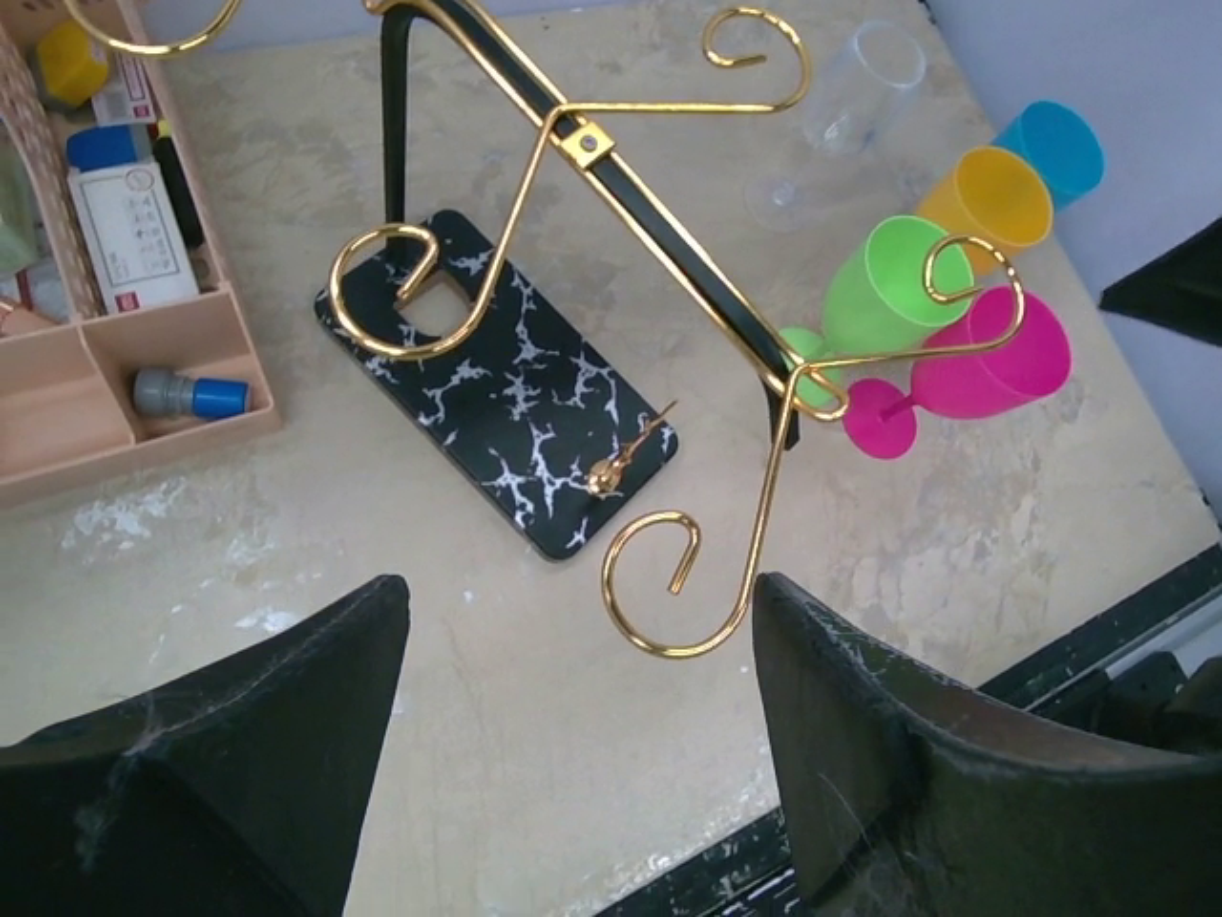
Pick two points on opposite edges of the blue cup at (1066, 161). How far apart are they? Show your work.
Physical span ≈ 8.0 cm
Edge pixels: (1022, 114), (1091, 187)
Span in the image = √((1091 − 1022)² + (187 − 114)²) = 100 px
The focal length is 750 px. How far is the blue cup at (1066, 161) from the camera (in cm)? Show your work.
Distance = focal length × physical span ÷ span in the image = 750 × 8.0 ÷ 100 = 60.0 cm
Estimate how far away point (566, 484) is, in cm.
54.0
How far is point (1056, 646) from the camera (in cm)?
63.6
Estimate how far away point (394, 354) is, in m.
0.267
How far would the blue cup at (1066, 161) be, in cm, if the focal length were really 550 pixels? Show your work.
Distance = focal length × physical span ÷ span in the image = 550 × 8.0 ÷ 100 = 44.0 cm
